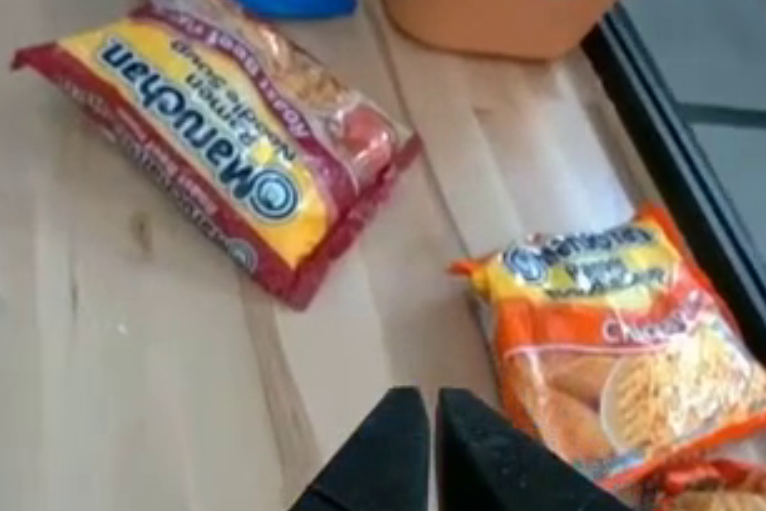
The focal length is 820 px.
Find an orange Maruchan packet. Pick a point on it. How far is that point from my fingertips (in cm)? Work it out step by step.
Where the fingertips would meet: at (443, 438), depth ~ 10.9 cm
Orange Maruchan packet: at (637, 384), depth ~ 31.5 cm
Ahead = object depth - fingertip depth = 31.5 - 10.9 = 20.6 cm
Right of the fingertips ~ 9.4 cm
Down from the fingertips ~ 1.5 cm
Total distance = sqrt(ahead**2 + right**2 + down**2) = sqrt(20.6**2 + 9.4**2 + 1.5**2) = 22.7 cm
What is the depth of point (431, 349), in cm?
34.0
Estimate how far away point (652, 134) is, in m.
0.449
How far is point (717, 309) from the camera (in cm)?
35.8
